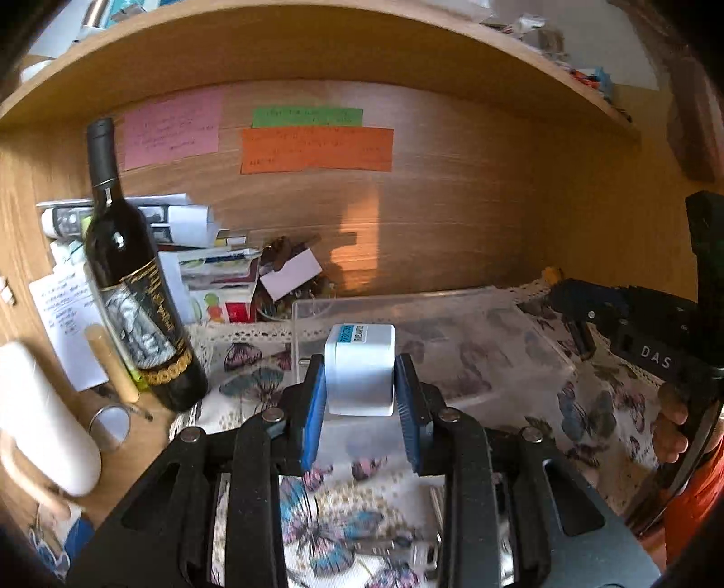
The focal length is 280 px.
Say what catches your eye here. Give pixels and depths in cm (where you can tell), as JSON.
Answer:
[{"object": "small round mirror", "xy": [110, 425]}, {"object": "wooden shelf", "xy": [317, 50]}, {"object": "white cube-shaped plug adapter", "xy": [360, 367], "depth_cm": 11.1}, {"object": "clear plastic box", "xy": [475, 344]}, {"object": "white jug", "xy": [41, 416]}, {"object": "dark wine bottle", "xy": [131, 281], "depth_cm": 16.1}]

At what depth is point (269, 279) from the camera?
318 mm

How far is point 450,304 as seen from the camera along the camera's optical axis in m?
0.424

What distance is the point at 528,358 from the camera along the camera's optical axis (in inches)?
12.60

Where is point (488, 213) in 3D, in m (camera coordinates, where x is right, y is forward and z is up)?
(0.223, 0.443, 0.139)

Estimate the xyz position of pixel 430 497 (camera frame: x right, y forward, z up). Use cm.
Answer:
(5.5, 17.4, -16.6)

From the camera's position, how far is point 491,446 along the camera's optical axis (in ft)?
0.209

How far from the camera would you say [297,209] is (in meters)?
0.360

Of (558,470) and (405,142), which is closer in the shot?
(558,470)

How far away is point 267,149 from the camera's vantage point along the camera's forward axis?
30.7 cm

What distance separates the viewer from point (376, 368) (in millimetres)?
111

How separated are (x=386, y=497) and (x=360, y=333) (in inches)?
6.24

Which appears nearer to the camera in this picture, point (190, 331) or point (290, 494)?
point (290, 494)

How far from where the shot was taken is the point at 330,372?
111 mm

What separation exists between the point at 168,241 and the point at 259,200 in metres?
0.146

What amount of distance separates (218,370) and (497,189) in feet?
1.665

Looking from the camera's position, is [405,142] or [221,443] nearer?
[221,443]

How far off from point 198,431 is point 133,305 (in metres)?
0.173
